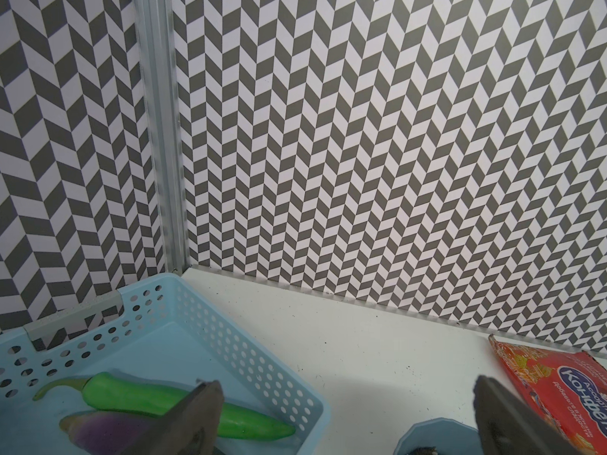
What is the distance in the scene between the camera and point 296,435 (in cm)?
30.6

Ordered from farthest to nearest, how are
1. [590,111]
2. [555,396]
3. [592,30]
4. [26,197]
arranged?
[555,396]
[590,111]
[592,30]
[26,197]

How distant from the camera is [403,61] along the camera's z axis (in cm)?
35.9

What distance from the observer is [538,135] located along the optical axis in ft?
1.22

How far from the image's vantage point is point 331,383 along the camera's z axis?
0.39 metres

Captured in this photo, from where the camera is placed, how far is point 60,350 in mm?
308

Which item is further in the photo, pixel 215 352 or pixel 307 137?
pixel 307 137

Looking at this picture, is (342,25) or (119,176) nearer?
(342,25)

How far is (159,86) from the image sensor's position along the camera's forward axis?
0.40m

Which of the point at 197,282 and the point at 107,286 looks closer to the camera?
the point at 107,286

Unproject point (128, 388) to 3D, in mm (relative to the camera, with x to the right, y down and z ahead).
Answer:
(-200, 175, 303)

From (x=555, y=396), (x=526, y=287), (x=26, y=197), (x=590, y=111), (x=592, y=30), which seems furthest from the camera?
(x=526, y=287)

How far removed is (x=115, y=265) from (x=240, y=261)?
0.21 meters

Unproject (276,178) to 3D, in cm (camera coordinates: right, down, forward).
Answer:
(-4.4, -8.0, 46.0)

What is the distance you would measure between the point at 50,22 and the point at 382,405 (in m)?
0.57

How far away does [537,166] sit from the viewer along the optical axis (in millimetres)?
388

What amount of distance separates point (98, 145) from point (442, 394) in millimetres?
609

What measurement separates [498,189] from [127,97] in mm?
587

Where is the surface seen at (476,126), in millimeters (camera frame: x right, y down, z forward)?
(268, -146, 379)

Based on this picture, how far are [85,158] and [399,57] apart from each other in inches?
16.86

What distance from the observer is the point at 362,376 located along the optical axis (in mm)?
401

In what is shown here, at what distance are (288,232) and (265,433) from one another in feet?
0.99

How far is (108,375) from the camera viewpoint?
1.017ft
